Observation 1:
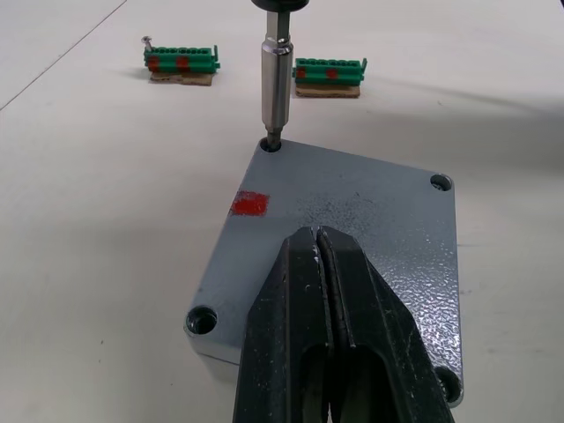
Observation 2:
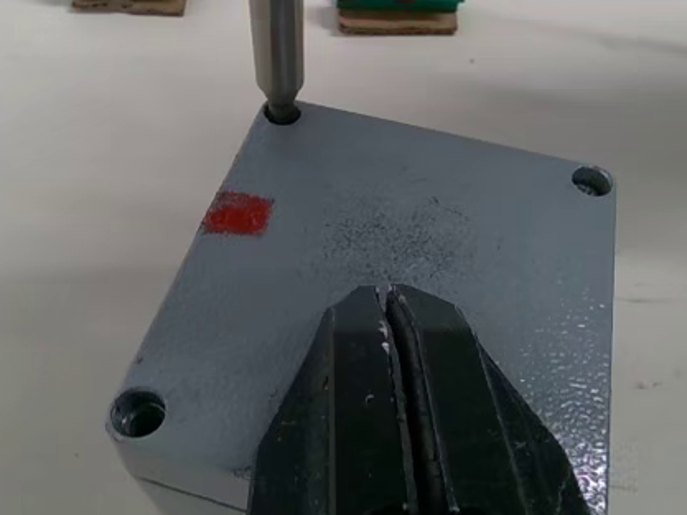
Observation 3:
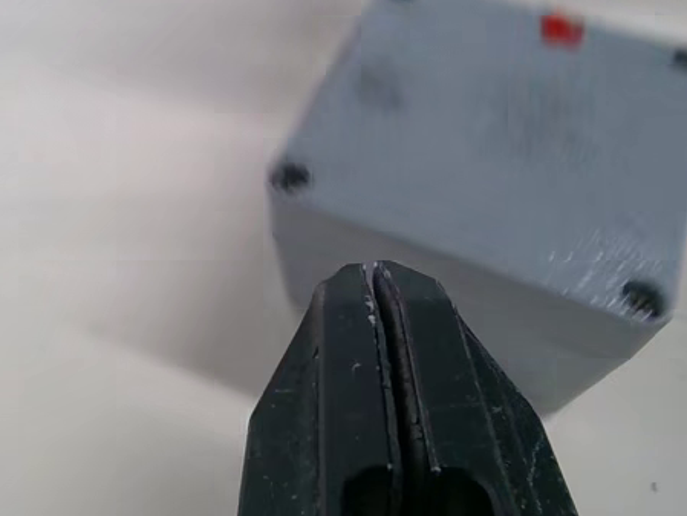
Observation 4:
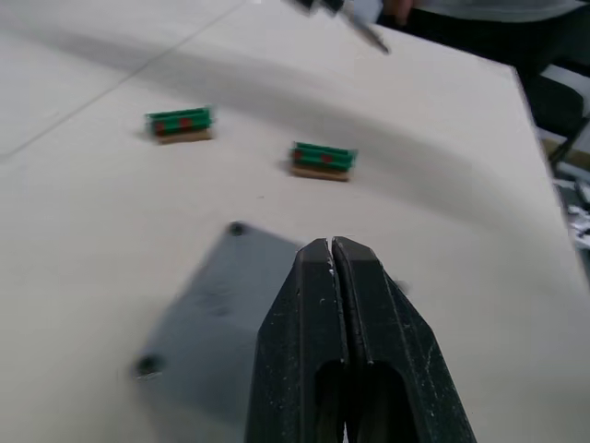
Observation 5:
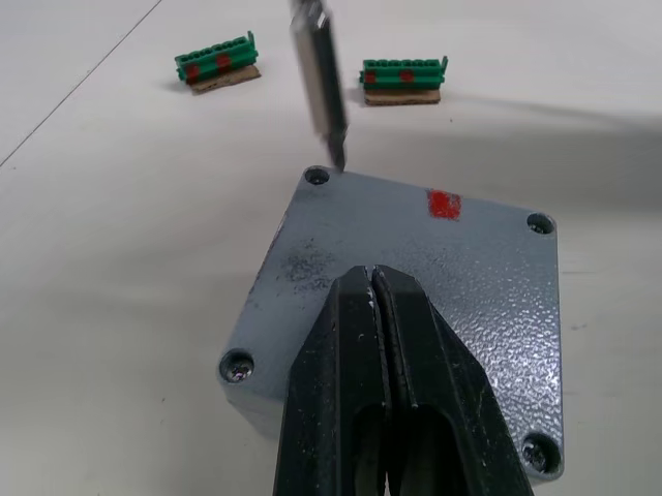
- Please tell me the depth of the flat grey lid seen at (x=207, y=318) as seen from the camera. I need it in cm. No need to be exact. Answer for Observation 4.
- 13 centimetres
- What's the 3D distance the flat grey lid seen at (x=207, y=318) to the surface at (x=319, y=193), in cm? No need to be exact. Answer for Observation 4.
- 15 centimetres
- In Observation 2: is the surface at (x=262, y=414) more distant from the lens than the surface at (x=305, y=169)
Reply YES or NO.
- NO
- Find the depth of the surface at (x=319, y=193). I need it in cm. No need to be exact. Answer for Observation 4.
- 26 centimetres
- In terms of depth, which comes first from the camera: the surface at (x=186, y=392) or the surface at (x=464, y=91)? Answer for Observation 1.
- the surface at (x=186, y=392)
